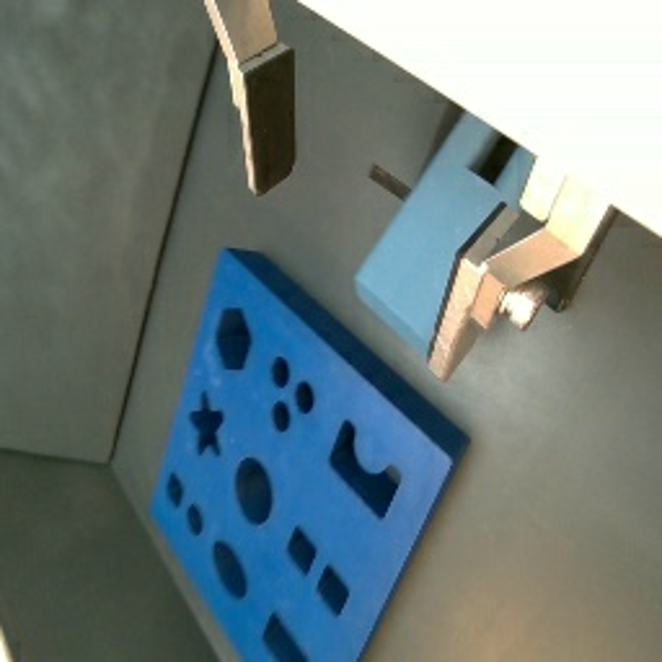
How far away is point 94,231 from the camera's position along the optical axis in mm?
442

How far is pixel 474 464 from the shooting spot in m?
0.29

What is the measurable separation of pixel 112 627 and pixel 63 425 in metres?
0.20

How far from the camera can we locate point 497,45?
0.221 ft

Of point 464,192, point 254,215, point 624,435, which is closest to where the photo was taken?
point 464,192

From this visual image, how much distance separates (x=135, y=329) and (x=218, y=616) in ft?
0.88

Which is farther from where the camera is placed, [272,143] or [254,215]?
[254,215]

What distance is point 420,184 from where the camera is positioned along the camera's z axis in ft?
0.74

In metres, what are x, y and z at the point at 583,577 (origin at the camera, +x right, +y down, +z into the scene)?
(0.166, 0.117, 0.256)

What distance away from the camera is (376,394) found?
27.6 centimetres

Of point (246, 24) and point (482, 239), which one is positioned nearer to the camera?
point (482, 239)

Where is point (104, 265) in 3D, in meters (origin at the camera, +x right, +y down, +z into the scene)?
(-0.248, -0.059, 0.457)

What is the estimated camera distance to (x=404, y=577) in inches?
12.67

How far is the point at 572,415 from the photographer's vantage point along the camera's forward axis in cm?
25.7

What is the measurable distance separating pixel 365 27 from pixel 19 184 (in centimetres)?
46.5

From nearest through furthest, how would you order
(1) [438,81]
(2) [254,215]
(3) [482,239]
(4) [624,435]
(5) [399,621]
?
1. (1) [438,81]
2. (3) [482,239]
3. (4) [624,435]
4. (5) [399,621]
5. (2) [254,215]

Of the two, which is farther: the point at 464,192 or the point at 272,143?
the point at 464,192

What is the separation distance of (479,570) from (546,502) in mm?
61

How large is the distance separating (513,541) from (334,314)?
185 mm

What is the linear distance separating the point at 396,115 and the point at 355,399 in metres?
0.17

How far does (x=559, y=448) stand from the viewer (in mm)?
261

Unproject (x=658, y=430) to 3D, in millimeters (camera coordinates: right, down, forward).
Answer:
(195, 42, 234)

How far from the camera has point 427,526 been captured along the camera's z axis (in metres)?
0.31
